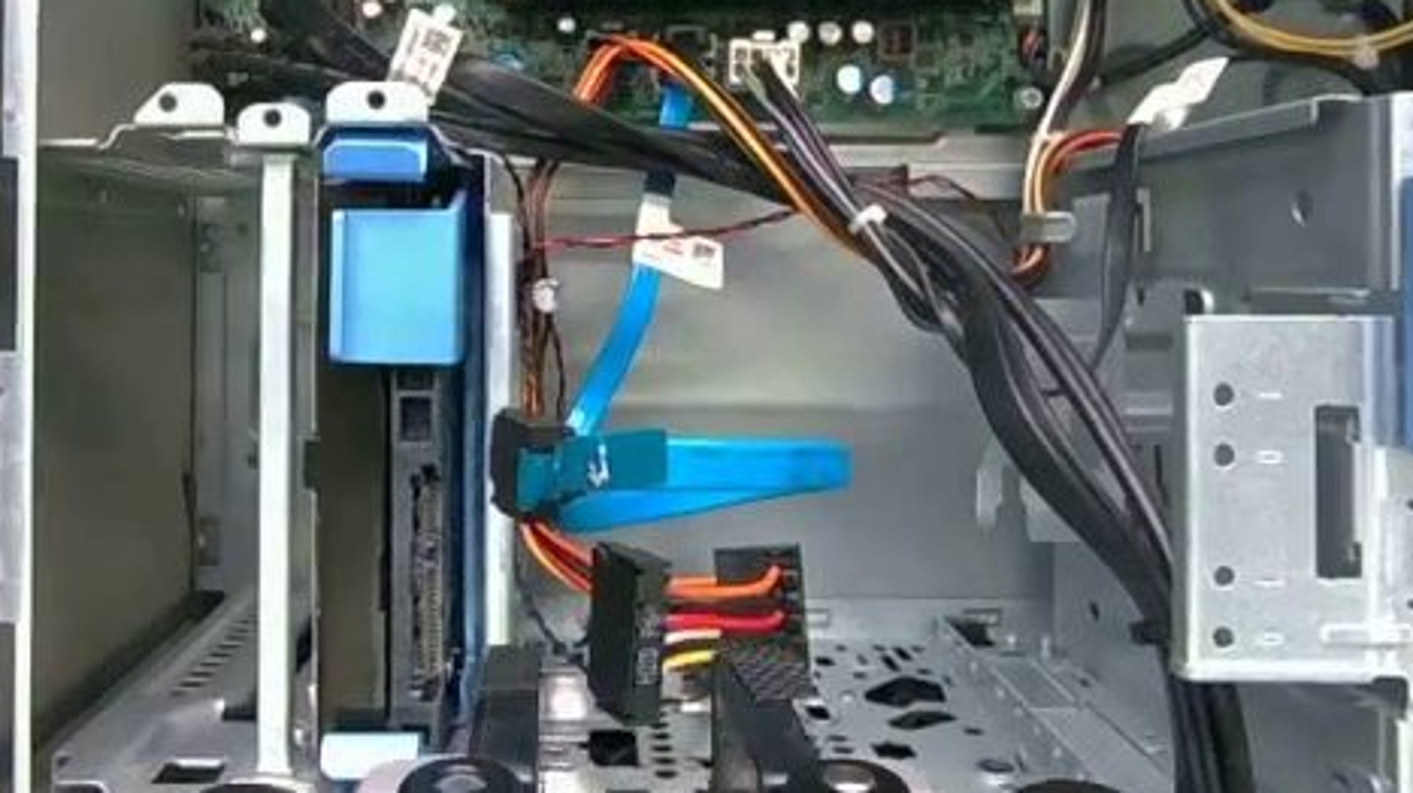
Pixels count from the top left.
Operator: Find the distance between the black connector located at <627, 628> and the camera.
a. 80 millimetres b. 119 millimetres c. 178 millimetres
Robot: c
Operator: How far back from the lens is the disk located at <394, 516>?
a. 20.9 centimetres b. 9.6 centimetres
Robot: a
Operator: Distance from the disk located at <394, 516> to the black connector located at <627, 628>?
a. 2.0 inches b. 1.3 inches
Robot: a
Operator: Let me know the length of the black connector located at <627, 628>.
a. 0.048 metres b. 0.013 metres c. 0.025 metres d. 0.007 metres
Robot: c
